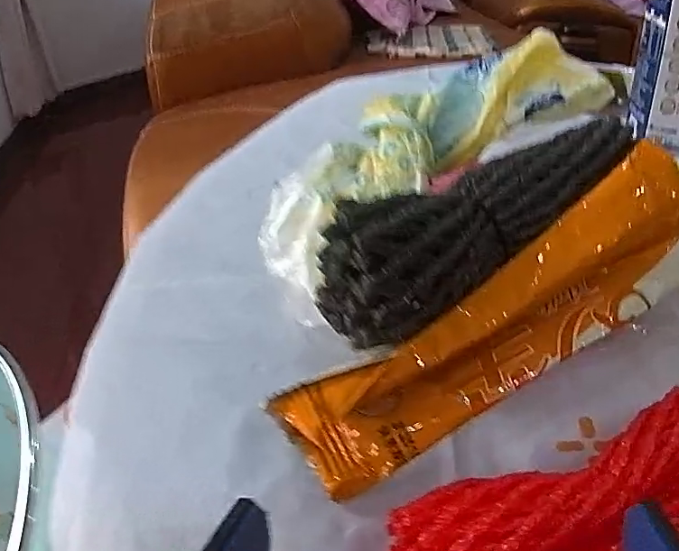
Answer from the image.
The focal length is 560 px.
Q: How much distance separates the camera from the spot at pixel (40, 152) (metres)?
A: 2.158 metres
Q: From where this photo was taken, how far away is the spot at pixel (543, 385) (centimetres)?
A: 17.2 centimetres
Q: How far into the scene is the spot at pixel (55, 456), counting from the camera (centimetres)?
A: 17.0 centimetres
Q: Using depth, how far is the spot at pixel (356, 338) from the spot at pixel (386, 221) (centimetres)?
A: 2.9 centimetres
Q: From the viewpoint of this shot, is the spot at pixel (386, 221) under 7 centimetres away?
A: no
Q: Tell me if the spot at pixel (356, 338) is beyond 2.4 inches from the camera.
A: yes
